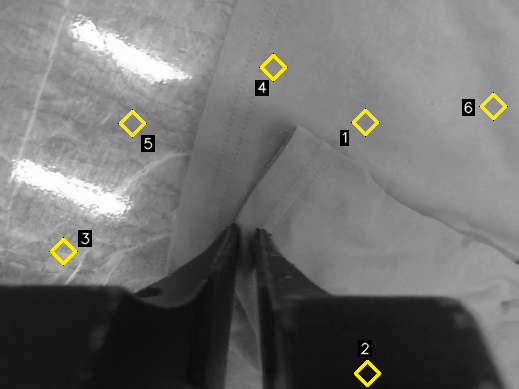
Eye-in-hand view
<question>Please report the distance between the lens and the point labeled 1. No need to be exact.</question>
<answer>Approx. 16 cm</answer>
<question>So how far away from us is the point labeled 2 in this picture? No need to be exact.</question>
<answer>Approx. 3 cm</answer>
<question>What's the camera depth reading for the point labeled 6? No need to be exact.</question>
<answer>Approx. 17 cm</answer>
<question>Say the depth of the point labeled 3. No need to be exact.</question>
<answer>Approx. 14 cm</answer>
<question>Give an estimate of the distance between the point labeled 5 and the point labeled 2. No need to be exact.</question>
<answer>Approx. 13 cm</answer>
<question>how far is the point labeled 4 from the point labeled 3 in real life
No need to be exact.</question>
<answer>Approx. 13 cm</answer>
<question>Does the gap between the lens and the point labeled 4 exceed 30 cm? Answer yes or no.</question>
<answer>No</answer>
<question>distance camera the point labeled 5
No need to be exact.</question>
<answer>Approx. 13 cm</answer>
